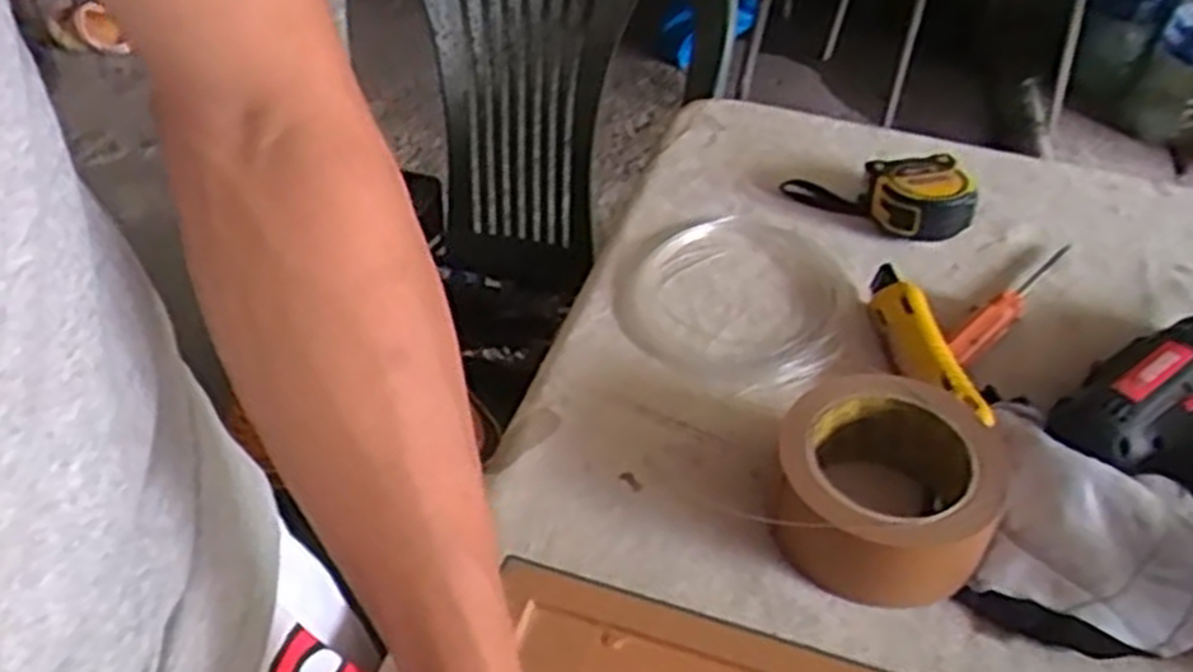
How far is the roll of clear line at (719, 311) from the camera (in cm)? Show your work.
Opposite edges: (646, 246), (834, 359)
Real size ≈ 13.9 cm
Apparent size = √((834 - 646)² + (359 - 246)²) = 219 px
Focal length ≈ 1000 px
Distance from the camera = focal length × real size / apparent size = 1000 × 13.9 / 219 = 63.5 cm
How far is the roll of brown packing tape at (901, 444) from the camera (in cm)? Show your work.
Opposite edges: (775, 491), (1007, 491)
Real size ≈ 11.5 cm
Apparent size = 1007 - 775 = 232 px
Distance from the camera = focal length × real size / apparent size = 1000 × 11.5 / 232 = 49.6 cm
